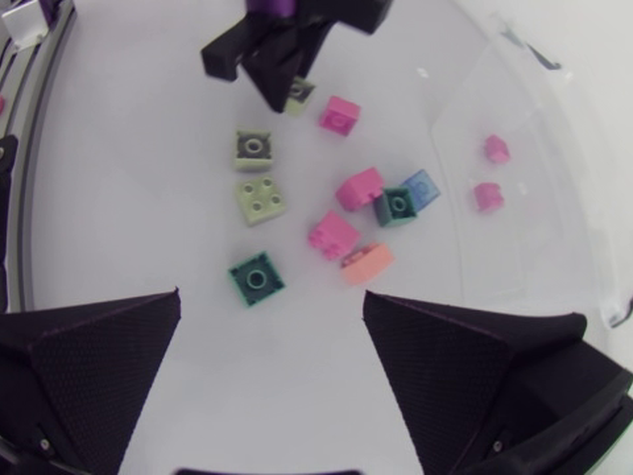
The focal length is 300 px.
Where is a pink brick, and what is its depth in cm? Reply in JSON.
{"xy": [335, 238], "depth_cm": 22.3}
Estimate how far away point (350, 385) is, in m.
0.216
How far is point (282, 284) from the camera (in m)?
0.212
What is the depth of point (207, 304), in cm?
22.0
